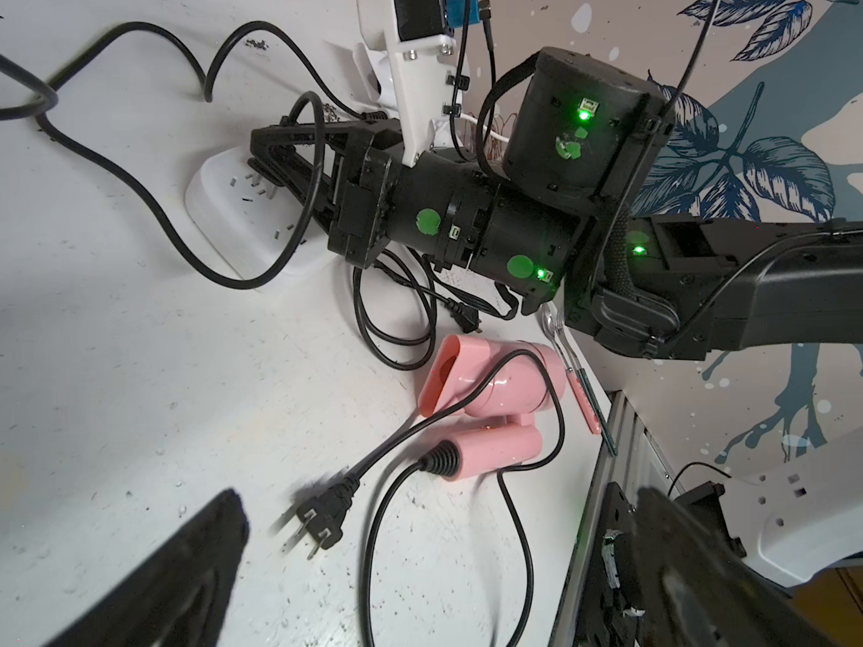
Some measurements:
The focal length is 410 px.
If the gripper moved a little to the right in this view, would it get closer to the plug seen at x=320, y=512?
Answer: no
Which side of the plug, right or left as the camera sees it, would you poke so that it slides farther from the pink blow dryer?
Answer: right
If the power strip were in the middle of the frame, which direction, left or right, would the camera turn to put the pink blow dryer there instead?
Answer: right
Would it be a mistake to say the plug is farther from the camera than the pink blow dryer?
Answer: yes
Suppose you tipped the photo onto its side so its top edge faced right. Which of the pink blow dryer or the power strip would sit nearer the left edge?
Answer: the pink blow dryer
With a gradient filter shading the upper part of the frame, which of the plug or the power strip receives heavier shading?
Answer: the power strip
